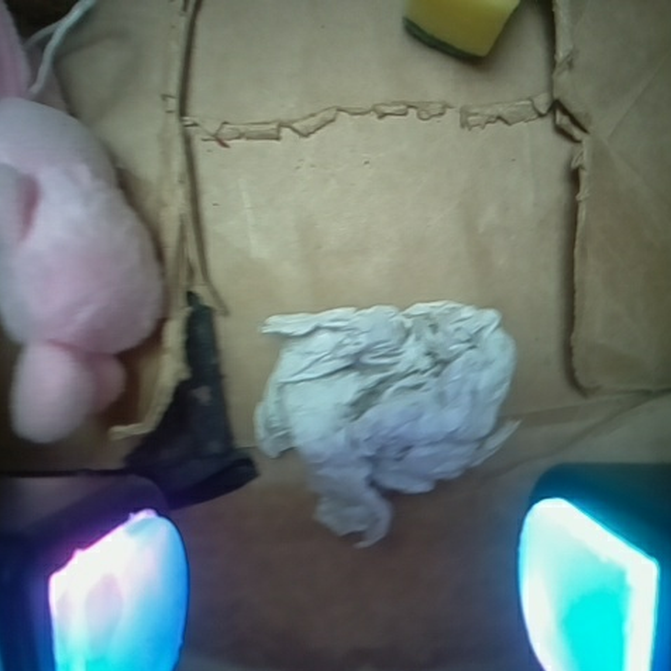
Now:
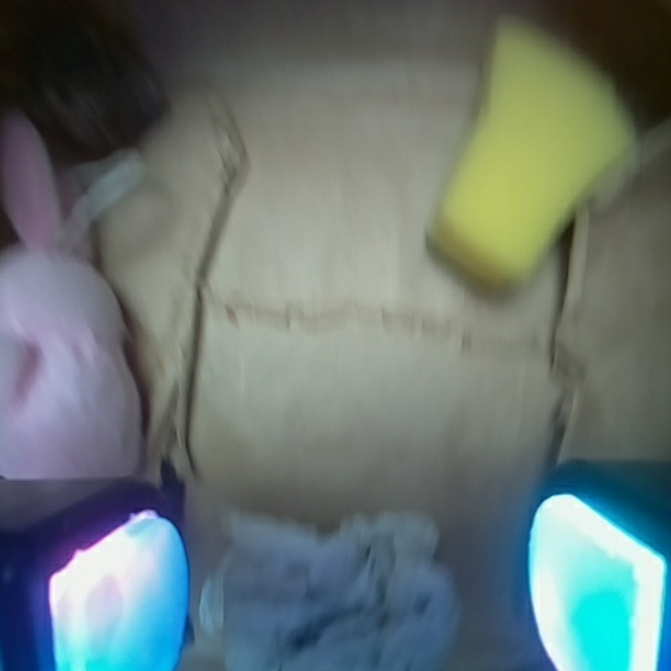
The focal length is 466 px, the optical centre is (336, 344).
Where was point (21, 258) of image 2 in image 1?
[2, 105]
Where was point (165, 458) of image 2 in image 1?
[188, 289]
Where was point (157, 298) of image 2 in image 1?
[144, 143]
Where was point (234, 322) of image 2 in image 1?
[227, 150]
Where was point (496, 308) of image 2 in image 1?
[488, 78]
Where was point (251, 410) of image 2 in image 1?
[263, 235]
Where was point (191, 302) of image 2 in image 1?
[178, 136]
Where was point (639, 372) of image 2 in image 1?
[642, 119]
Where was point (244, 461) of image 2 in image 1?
[267, 287]
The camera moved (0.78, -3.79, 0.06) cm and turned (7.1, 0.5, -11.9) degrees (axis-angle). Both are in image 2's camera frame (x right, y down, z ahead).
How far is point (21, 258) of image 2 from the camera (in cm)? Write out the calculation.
In image 1: (2, 105)
Lens distortion: too large to triangulate
Depth by eye ≈ 10.7 cm
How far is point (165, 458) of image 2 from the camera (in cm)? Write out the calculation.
In image 1: (188, 289)
Lens distortion: small
With the camera's turn undone = (188, 289) rotated by (-7.1, -0.5, 11.9) degrees = (194, 317)
Shift in y = 317 - 458 = -141 px
Pixels from centre = 317 - 344 = -27 px
Depth = (focal length * move down - pixels from centre * move ahead) / shift = (466 * (-3.79) - (-27) * 0.06) / (-141) = (-1766.14 - (-1.62)) / (-141) = -1764.52 / (-141) = 12.5 cm
